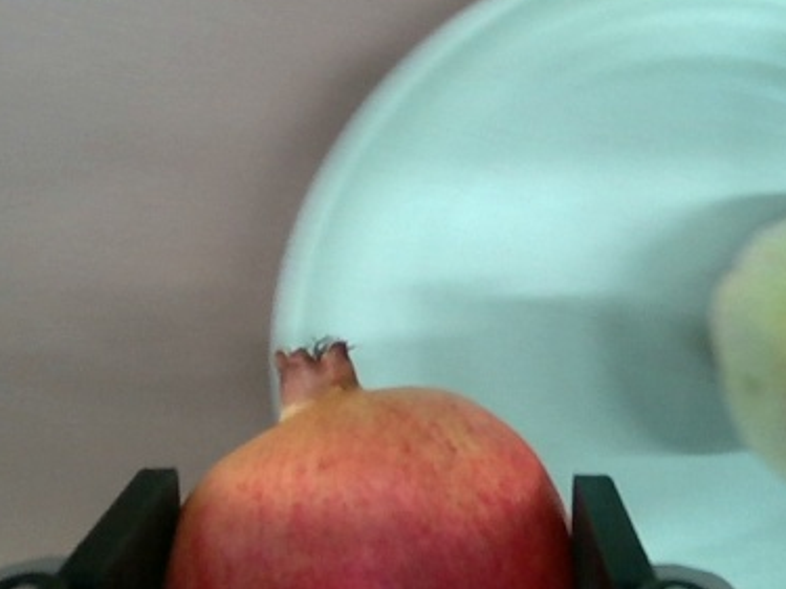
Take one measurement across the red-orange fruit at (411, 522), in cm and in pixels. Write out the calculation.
Actual span ≈ 6.8 cm
Endpoints: (179, 522), (564, 522)
Apparent span = 564 − 179 = 385 px
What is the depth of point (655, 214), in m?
0.229
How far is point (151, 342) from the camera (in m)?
0.245
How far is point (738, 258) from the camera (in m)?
0.232
